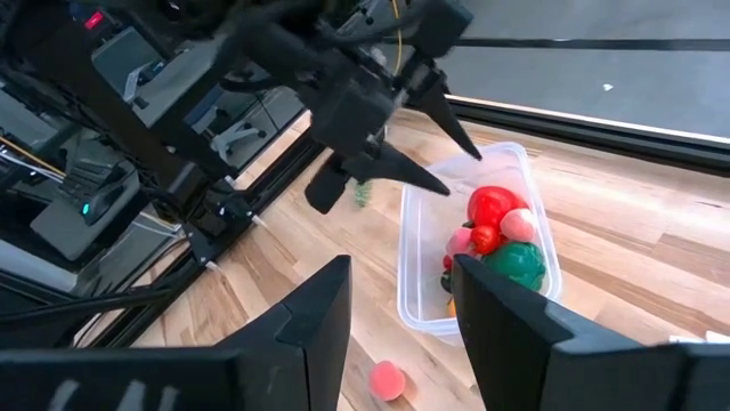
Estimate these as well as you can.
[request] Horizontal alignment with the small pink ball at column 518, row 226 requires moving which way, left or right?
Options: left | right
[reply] right
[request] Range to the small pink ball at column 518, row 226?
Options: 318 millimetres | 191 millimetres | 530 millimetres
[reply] 318 millimetres
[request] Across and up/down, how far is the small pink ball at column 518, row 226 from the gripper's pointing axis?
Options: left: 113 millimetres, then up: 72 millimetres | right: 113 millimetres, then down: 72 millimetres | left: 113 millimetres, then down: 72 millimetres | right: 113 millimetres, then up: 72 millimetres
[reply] right: 113 millimetres, then down: 72 millimetres
